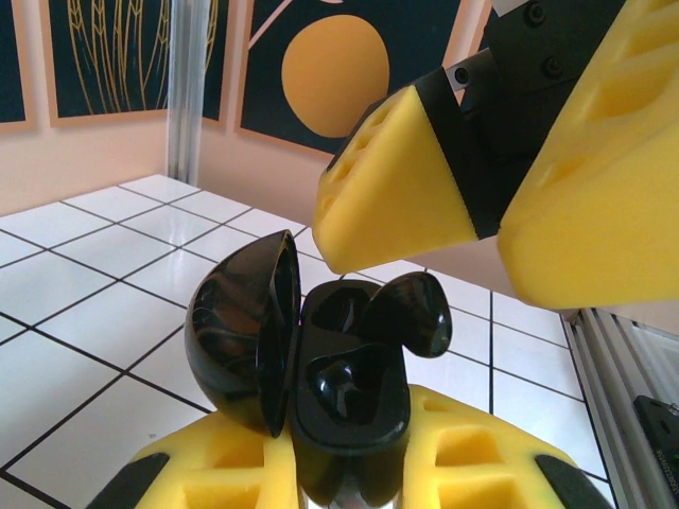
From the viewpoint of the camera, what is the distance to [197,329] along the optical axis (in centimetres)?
7.4

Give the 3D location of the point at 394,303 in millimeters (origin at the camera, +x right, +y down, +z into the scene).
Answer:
(11, 9, 81)

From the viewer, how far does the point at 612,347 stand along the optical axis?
553 mm

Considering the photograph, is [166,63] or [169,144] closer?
[166,63]

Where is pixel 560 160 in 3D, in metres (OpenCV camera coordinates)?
(0.034, -0.014, 0.063)

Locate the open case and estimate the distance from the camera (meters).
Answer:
[341, 392], 0.075 meters

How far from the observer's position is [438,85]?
5.34 inches

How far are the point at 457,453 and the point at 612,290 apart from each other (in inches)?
1.44

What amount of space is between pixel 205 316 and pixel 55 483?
0.872ft

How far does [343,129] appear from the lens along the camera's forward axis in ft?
2.230

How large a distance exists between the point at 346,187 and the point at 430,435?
0.073m

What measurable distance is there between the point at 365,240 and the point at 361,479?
7.0 cm

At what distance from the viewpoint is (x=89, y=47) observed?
0.545 metres

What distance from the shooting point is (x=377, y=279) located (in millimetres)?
573

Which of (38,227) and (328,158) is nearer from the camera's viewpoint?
(38,227)

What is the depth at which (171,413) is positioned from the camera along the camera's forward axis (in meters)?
0.317

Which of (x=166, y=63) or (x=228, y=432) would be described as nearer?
(x=228, y=432)

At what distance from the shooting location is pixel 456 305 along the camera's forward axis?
56.0 centimetres
